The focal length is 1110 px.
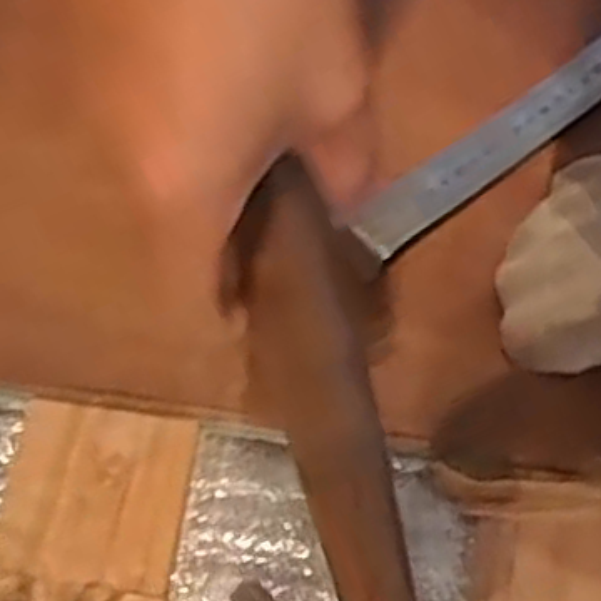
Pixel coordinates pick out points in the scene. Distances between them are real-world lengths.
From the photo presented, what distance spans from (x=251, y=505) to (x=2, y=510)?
0.359ft

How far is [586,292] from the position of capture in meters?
0.480

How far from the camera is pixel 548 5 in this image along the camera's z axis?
0.594 metres

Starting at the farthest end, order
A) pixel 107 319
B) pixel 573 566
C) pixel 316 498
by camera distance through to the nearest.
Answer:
pixel 107 319
pixel 573 566
pixel 316 498

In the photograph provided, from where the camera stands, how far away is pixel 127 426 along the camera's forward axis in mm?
504

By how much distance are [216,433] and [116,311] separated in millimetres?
74

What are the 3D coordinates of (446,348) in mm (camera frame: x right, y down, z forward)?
(66, 22, 496)

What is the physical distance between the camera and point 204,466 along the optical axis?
1.638 ft

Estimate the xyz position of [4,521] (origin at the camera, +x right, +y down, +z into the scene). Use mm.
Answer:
(-129, 96, 480)

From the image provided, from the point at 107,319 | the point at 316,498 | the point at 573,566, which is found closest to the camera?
the point at 316,498

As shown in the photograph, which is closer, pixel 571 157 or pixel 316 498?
pixel 316 498

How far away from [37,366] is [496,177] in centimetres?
23.2

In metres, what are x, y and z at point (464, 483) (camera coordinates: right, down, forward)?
(0.071, 0.079, 0.470)

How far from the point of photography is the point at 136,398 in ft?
1.626

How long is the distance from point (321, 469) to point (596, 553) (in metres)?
0.178

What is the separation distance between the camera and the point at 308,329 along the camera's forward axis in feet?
1.111

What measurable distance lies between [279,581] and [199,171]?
0.239 m

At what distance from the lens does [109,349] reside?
506 millimetres

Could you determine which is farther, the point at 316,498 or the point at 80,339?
the point at 80,339

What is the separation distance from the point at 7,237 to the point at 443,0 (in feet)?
0.855

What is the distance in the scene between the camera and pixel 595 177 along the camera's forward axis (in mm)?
512

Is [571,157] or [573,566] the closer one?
[573,566]

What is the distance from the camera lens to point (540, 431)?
1.585ft
